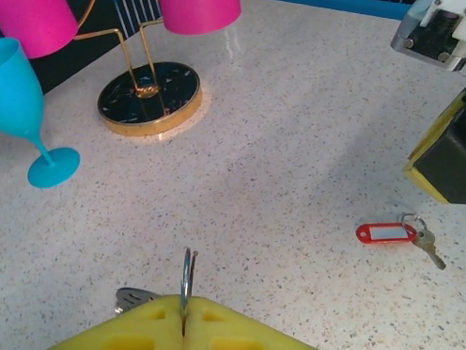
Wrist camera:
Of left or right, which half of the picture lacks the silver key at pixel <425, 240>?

left

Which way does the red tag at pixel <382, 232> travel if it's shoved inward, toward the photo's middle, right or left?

left

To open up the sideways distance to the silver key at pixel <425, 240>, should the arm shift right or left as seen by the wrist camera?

left

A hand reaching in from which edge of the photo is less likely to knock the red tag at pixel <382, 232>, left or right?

left

